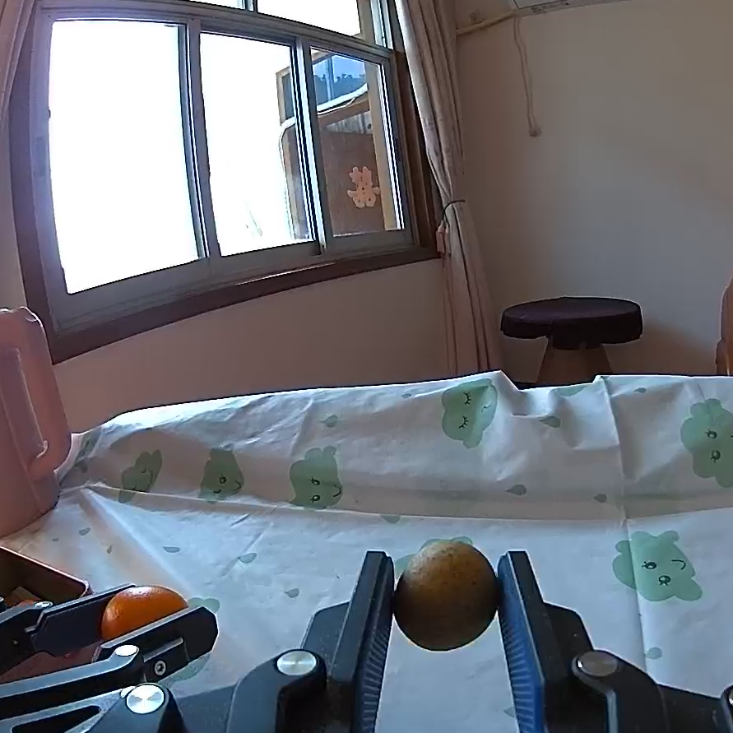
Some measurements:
Is the breadth of the small brown round fruit near x=445, y=602 smaller than 0.05 m? Yes or no? Answer: Yes
what depth is the small brown round fruit near x=445, y=602 at
A rough figure will do. Answer: Along the camera's viewing axis, the small brown round fruit near x=445, y=602 is 0.11 m out.
